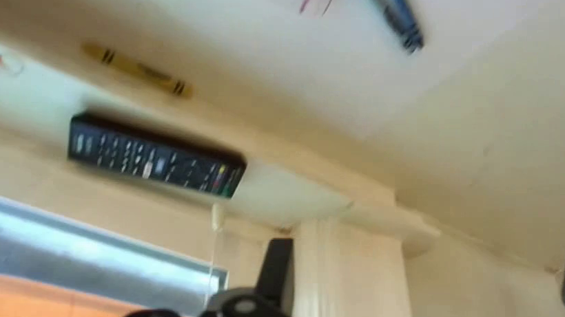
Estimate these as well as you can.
If you measured the remote located at x=156, y=159 with a tape, what would you get along its longest side (centimetres)? Format: JSON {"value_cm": 13.3}
Range to the remote located at x=156, y=159 (centimetres)? Format: JSON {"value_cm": 39.9}
Checking: how far is the sill located at x=291, y=191 from my camera right now (centimetres)? Format: JSON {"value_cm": 46.2}
